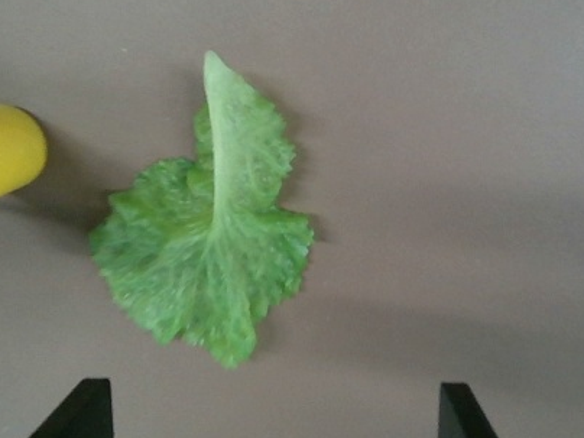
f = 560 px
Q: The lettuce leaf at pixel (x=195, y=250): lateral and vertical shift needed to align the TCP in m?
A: 0.053 left and 0.012 up
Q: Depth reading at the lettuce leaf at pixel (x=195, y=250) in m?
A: 0.302
